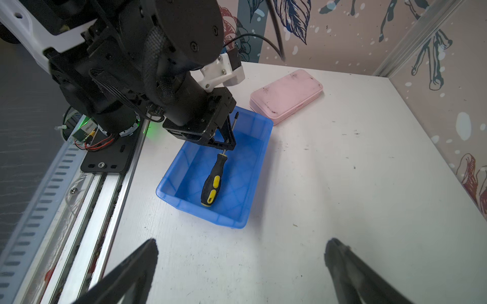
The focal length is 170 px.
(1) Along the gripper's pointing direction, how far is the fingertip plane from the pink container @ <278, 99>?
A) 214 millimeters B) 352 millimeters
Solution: B
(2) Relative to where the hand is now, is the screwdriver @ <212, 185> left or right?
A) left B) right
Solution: A
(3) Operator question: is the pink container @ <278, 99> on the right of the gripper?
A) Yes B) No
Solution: A
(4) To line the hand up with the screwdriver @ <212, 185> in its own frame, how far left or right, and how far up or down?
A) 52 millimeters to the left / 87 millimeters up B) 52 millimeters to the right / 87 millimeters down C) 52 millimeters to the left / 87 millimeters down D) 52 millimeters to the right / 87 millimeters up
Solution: C
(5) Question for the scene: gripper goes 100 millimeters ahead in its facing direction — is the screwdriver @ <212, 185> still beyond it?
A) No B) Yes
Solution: B
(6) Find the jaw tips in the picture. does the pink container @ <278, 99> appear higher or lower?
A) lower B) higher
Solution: B
